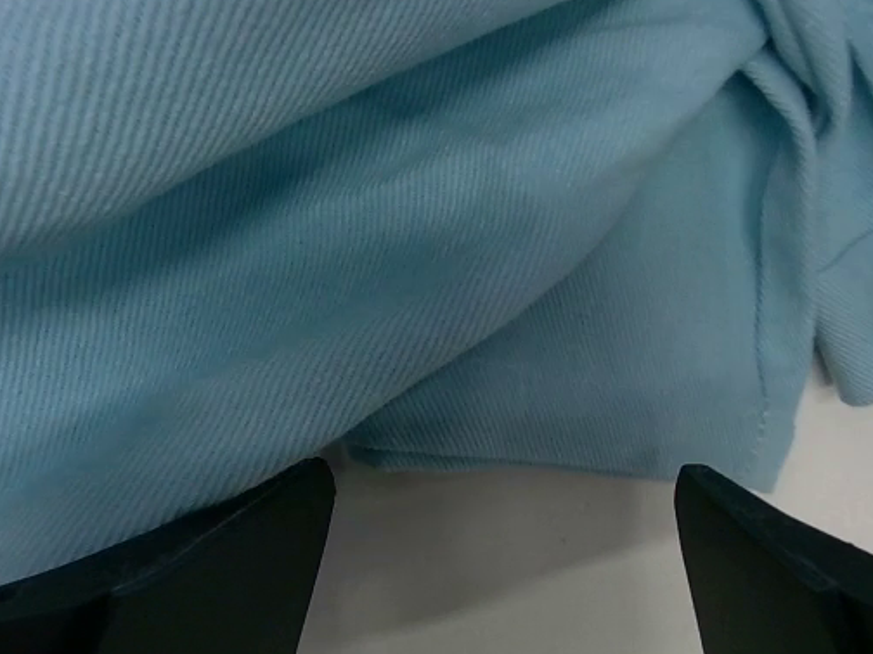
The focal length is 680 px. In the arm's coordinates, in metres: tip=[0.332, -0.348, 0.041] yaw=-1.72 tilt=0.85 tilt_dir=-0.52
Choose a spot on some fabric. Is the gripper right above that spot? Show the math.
Fabric: at (548, 137)
Where the gripper would land: (491, 469)
Offset right in the image ≈ 0.003 m
Offset up in the image ≈ 0.069 m
Image right, in the arm's axes = (cos(yaw), sin(yaw)) = (cos(-1.72), sin(-1.72)) = (-0.149, -0.989)
Image up, in the arm's axes = (-sin(yaw), cos(yaw)) = (0.989, -0.149)
Move = offset right × image right + offset up × image up = 0.003 × (-0.149, -0.989) + 0.069 × (0.989, -0.149) = (0.068, -0.013) m
Target = tip + move = (0.332, -0.348) + (0.068, -0.013) = (0.400, -0.361) m
Distance to move = √(0.068² + (-0.013)²) = 0.069 m
Lined up (within 0.02 m)? 0.069 ≥ 0.02, so no
